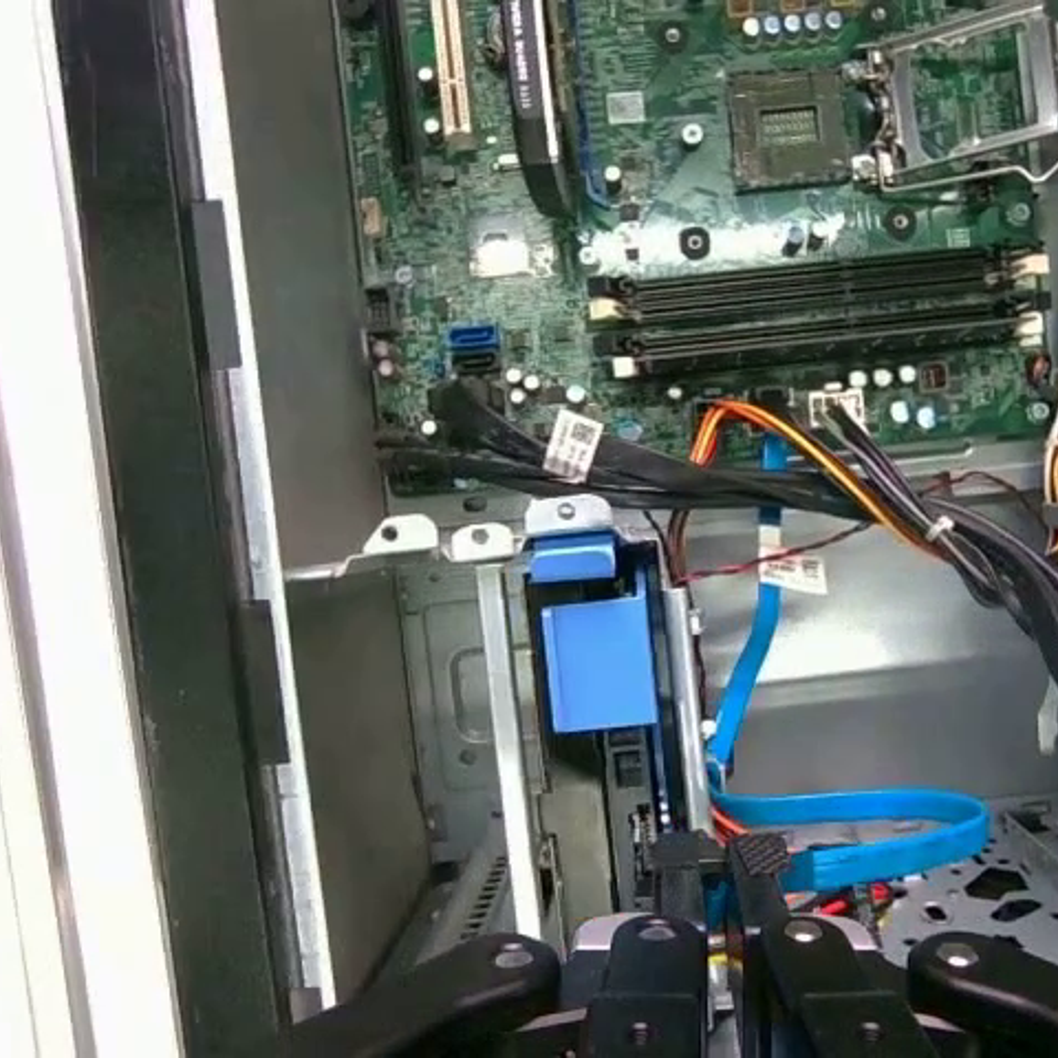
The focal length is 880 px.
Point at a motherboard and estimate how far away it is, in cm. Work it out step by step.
Location: (642, 210)
Edges: (358, 227), (1037, 227)
Size in the image = 1037 - 358 = 679 px
True size ~ 24.5 cm
Depth = focal length * true size / size in the image = 880 * 24.5 / 679 = 31.8 cm
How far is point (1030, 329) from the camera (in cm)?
29.8
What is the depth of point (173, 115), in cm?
16.0
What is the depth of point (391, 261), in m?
0.314
